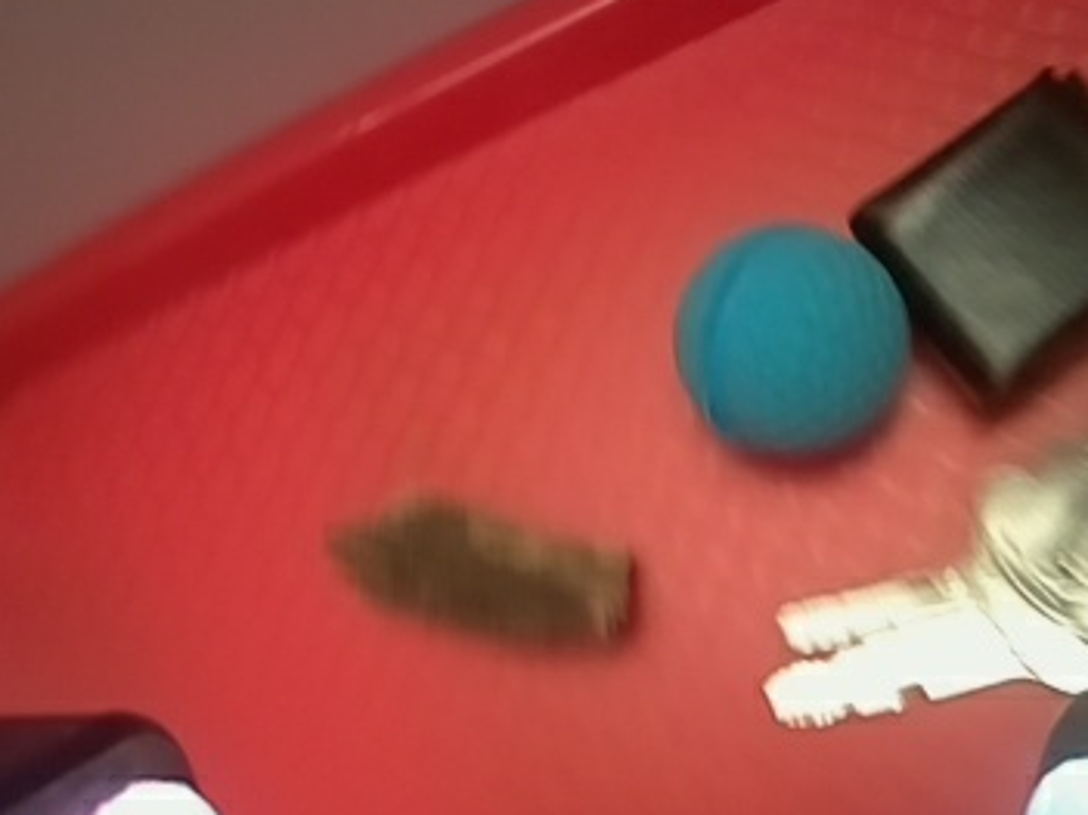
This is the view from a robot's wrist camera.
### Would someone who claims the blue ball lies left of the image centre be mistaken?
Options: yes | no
yes

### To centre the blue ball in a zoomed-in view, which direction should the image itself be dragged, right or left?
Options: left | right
left

